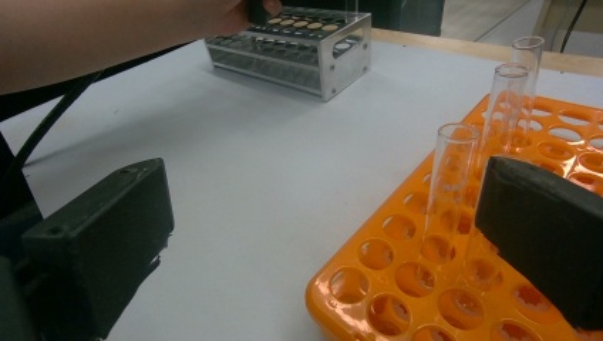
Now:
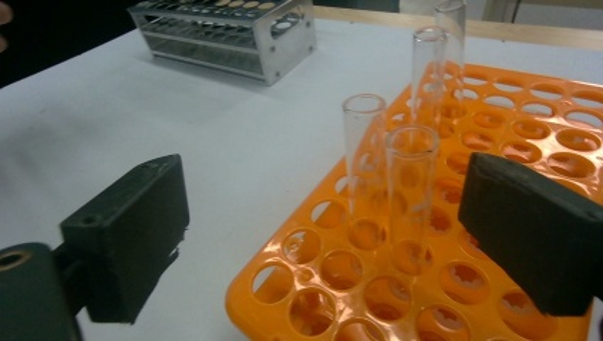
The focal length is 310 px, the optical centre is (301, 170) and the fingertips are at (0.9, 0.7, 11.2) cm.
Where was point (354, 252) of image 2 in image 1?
[426, 264]
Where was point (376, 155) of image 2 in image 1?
[451, 177]
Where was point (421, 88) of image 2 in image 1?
[491, 117]
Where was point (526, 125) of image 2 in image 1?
[594, 159]
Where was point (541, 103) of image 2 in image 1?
out of view
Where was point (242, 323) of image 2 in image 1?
[323, 318]
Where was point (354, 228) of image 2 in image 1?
[425, 242]
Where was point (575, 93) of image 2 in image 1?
out of view
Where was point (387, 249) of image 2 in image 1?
[459, 264]
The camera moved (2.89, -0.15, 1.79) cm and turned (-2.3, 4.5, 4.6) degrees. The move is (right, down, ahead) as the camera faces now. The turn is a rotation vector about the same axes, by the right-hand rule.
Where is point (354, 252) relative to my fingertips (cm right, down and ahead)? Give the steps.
Match in image 1: (426, 264)
Lens distortion: small
Corrected for the turn = (426, 264) rotated by (2.3, -4.5, -4.6) degrees = (404, 239)
Shift in x = 404 - 354 = 50 px
Pixels from centre = 404 - 301 = 103 px
Depth = (focal length · move right - pixels from centre · move ahead) / shift = (310 · 2.89 - 103 · 1.79) / 50 = (895.9 - 184.37) / 50 = 711.53 / 50 = 14.2 cm
Right of the camera = (x - centre x) · depth / focal length = (354 - 301) · 14.2 / 310 = 2.4 cm
Down from the camera = (y - centre y) · depth / focal length = (252 - 170) · 14.2 / 310 = 3.8 cm
From the fingertips = (right, down, depth) - fingertips = (2.4, 3.8, 14.2) - (0.9, 0.7, 11.2) = (1.5, 3.1, 3.0) cm
Between the fingers? no
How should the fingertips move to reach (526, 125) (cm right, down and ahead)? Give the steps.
Match in image 1: (594, 159)
Lens distortion: small
Corrected for the turn = (594, 159) rotated by (2.3, -4.5, -4.6) degrees = (550, 127)
Shift in x = 550 - 526 = 24 px
Pixels from centre = 550 - 301 = 249 px
Depth = (focal length · move right - pixels from centre · move ahead) / shift = (310 · 2.89 - 249 · 1.79) / 24 = (895.9 - 445.71) / 24 = 450.19 / 24 = 18.8 cm
Right of the camera ≈ 13.8 cm
Down from the camera ≈ -2.7 cm
From the fingertips = (right, down, depth) - fingertips = (13.8, -2.7, 18.8) - (0.9, 0.7, 11.2) = (12.9, -3.4, 7.6) cm
Between the fingers? no
